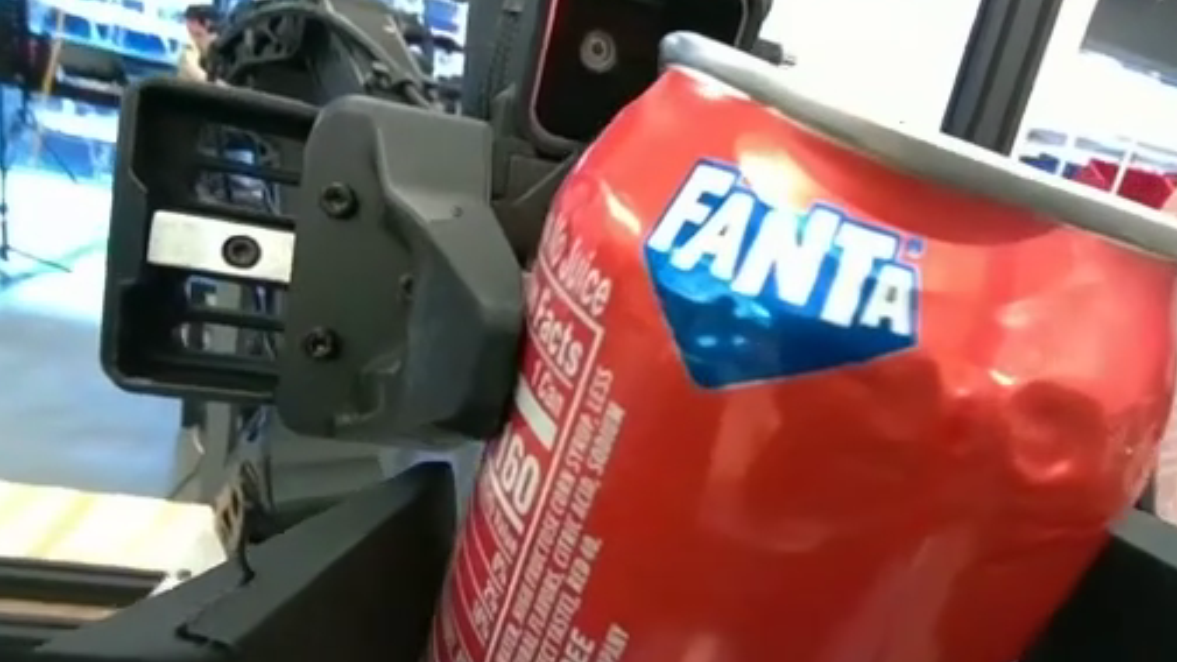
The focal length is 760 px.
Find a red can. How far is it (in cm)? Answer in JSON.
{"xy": [816, 462], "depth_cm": 6.7}
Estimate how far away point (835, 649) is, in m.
0.073
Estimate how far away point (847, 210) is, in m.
0.066
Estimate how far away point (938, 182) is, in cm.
6.7
